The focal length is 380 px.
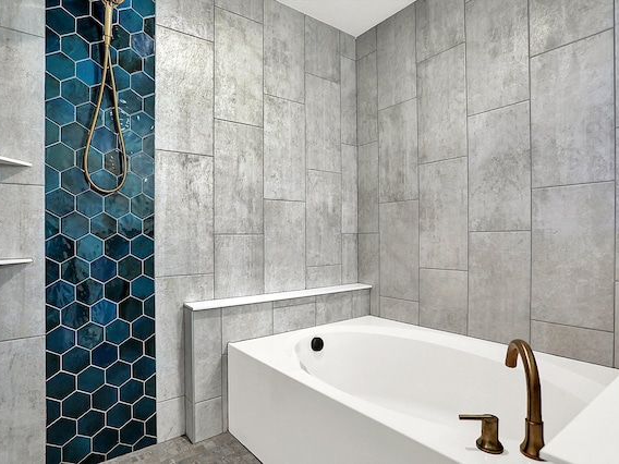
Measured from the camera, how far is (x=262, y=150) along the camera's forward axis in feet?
7.98

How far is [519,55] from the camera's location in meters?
2.03

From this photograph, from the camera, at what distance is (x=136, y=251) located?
1968mm

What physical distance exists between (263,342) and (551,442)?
1579 millimetres

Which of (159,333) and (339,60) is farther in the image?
(339,60)

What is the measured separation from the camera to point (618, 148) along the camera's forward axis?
67.3 inches

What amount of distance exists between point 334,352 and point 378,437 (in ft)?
3.47

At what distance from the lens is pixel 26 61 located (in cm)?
167

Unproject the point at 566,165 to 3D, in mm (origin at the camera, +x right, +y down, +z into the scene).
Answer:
(1222, -319, 1861)

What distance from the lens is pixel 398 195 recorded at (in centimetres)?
264

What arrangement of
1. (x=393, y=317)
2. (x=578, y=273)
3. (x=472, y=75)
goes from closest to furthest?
(x=578, y=273)
(x=472, y=75)
(x=393, y=317)

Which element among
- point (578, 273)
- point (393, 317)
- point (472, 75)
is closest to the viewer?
point (578, 273)

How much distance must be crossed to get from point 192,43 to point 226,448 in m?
2.21

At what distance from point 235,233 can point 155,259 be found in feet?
1.62

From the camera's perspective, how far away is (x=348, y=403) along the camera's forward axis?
142cm

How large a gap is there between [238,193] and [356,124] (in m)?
1.17

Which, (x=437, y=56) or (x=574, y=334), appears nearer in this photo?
(x=574, y=334)

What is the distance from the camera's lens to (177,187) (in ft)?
6.84

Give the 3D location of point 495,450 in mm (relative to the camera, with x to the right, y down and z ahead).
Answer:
(521, 614, 1091)

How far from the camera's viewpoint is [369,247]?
2.85 m

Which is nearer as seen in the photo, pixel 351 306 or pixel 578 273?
pixel 578 273

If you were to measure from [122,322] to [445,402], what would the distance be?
1709mm

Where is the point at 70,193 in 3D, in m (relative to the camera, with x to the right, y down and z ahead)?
(-1.13, -0.18, 1.78)
